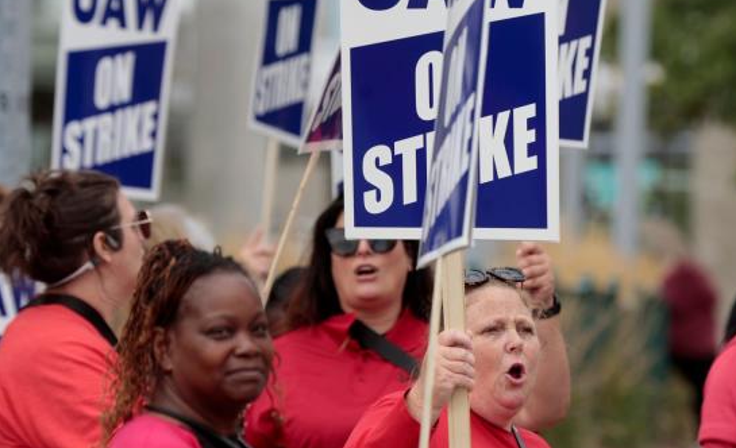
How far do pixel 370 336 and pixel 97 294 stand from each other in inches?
64.1

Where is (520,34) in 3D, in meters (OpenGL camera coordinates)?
(0.35, 0.43, -9.46)

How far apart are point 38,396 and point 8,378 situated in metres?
0.16

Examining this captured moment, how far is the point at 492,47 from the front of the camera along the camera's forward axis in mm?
9504

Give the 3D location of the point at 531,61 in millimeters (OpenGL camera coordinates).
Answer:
(373, 371, -9503)

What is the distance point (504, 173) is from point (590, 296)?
2406 cm

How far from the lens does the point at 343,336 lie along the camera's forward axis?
12.0 m

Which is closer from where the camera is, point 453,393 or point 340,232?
point 453,393

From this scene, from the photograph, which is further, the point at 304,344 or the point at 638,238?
the point at 638,238

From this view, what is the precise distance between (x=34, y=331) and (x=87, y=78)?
5.67m

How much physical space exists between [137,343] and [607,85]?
65.4m

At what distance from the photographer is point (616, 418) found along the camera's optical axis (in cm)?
3362

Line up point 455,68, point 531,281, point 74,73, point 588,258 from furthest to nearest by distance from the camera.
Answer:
1. point 588,258
2. point 74,73
3. point 531,281
4. point 455,68

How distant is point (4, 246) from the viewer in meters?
10.7

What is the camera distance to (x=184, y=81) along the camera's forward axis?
7233 centimetres

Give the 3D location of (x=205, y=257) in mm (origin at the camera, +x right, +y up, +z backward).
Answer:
(-316, -64, -8125)

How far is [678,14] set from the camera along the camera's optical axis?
45194 mm

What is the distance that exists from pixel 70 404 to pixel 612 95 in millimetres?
66859

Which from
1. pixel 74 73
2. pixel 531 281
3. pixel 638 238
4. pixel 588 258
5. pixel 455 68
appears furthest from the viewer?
pixel 638 238

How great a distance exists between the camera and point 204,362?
778cm

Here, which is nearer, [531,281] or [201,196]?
[531,281]

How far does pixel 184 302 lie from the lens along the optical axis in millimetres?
7938

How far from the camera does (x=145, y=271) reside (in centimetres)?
827
